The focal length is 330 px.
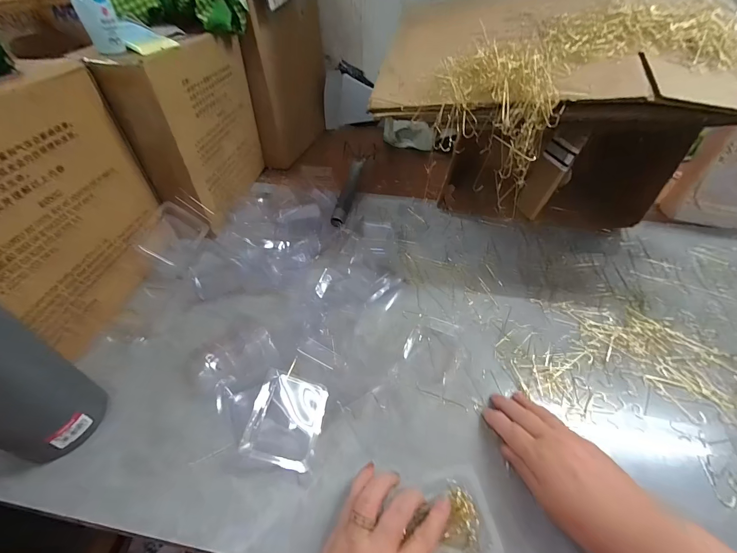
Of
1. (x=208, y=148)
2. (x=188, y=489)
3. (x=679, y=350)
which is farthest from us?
(x=208, y=148)

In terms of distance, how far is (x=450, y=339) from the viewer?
439 mm

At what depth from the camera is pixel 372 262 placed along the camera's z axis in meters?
0.540

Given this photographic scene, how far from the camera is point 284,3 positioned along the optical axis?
643mm

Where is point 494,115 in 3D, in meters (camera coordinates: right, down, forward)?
(0.161, -0.205, 0.419)

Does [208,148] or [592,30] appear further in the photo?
[208,148]

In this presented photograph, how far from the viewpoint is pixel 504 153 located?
0.433m

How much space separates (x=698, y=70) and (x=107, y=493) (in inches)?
31.69

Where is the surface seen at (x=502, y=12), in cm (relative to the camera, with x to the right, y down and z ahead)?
(22.1, -43.6, 54.2)

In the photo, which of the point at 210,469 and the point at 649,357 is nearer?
the point at 210,469

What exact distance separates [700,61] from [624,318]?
33.8 centimetres

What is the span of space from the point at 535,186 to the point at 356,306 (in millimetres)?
419

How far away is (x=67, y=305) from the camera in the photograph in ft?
1.306

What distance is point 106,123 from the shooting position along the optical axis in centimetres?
43.1

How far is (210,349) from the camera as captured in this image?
0.419m

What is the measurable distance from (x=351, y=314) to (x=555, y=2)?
0.583 meters

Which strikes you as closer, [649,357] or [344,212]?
[649,357]

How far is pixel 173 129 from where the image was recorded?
46.3cm

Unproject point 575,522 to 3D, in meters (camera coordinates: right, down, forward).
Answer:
(0.161, 0.192, 0.256)

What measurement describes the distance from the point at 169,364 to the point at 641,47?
0.715 meters

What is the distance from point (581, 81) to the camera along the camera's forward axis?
40.3 cm

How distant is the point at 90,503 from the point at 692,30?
859 millimetres

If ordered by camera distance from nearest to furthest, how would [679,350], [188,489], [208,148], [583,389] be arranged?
[188,489], [583,389], [679,350], [208,148]
